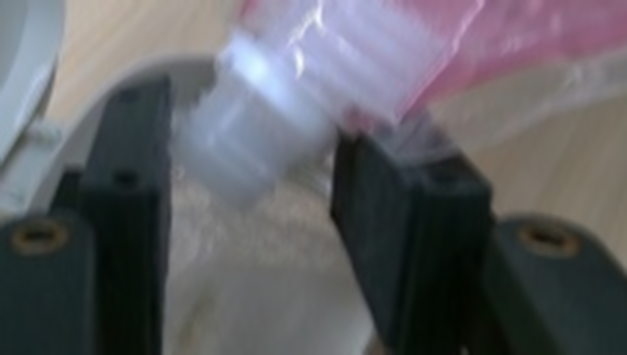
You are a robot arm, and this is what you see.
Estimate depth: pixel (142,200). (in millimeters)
76 mm
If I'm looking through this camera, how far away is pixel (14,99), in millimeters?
127 mm
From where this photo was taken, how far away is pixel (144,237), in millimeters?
78 mm
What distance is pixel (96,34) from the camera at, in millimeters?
284 mm
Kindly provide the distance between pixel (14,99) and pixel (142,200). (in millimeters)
68 mm
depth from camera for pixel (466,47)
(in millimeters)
81 mm
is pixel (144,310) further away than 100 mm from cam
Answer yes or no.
no
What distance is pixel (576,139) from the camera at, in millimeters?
259 mm
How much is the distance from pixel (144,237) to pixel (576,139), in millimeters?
216 mm
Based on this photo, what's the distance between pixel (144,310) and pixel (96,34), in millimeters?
231 mm
